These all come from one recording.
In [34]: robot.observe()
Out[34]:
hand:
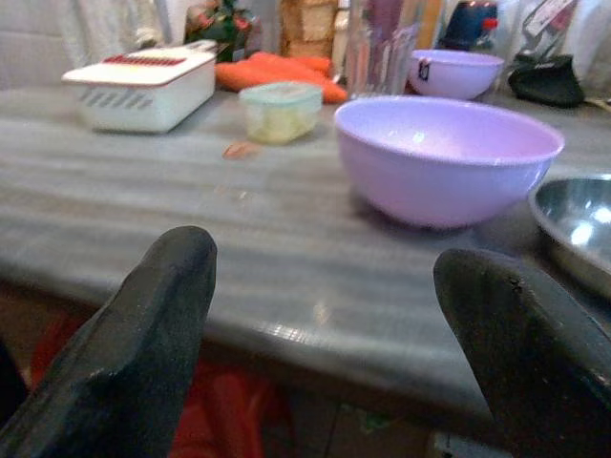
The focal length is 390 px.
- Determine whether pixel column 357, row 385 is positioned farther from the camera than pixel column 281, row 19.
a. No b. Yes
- a.
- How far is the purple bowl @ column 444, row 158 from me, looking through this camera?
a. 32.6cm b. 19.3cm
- b.
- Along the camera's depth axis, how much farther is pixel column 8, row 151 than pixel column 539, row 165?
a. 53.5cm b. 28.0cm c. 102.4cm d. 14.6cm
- d.
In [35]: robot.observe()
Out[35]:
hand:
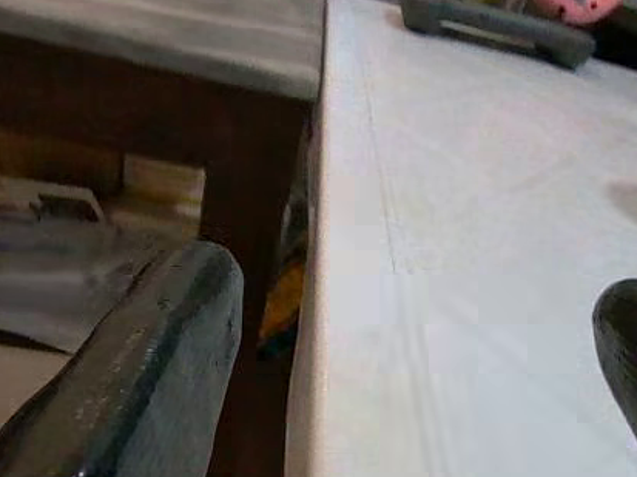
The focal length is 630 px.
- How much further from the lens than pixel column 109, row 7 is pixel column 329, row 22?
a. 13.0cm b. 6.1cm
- a.
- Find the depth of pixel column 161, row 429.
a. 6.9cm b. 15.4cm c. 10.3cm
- a.
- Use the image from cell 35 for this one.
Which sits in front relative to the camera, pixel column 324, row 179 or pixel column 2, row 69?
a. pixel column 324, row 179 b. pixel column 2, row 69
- a.
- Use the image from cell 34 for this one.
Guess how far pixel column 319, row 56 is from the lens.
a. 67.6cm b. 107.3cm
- a.
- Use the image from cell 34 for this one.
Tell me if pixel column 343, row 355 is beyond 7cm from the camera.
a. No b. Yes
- b.
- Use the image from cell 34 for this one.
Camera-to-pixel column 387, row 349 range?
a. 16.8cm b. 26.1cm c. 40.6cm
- a.
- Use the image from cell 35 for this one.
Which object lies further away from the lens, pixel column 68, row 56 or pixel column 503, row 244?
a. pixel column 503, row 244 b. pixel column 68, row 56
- b.
